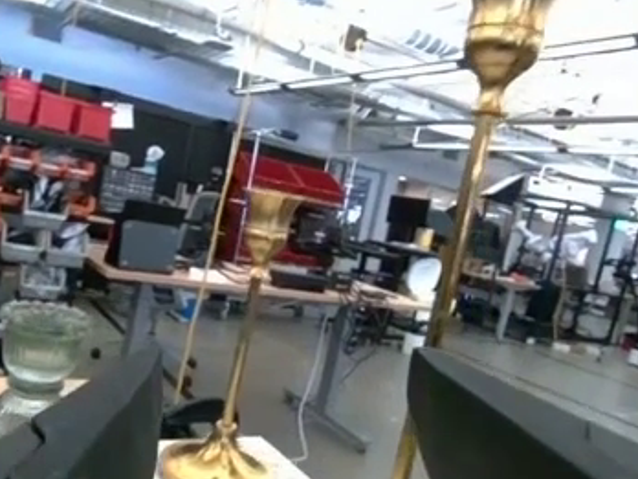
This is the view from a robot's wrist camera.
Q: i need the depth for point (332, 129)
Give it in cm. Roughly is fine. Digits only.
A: 560
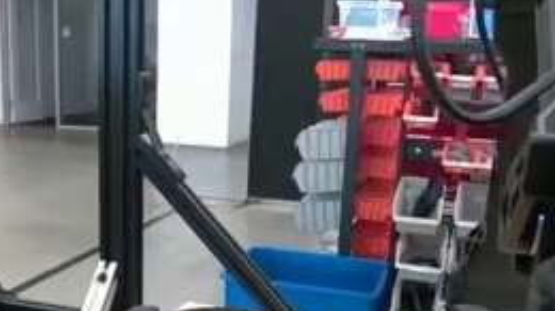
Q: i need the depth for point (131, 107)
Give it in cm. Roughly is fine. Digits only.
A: 67
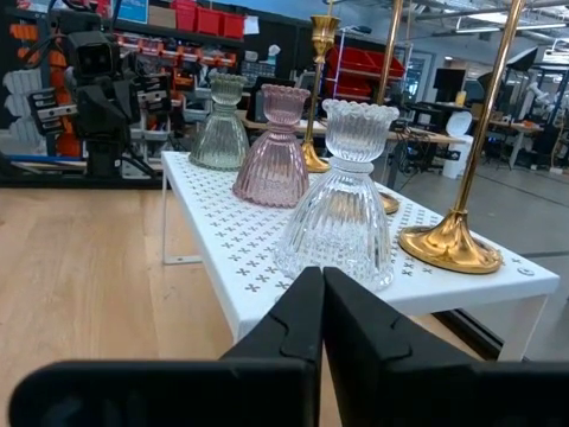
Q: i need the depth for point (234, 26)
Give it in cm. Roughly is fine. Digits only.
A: 219
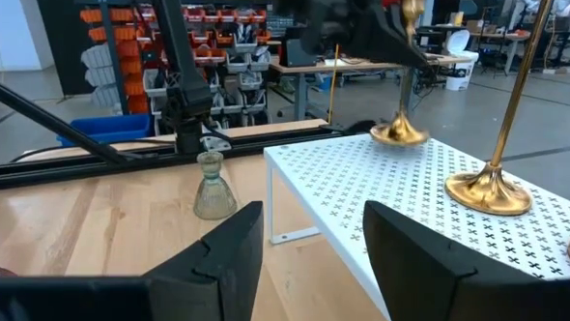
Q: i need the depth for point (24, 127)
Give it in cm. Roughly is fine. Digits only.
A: 313
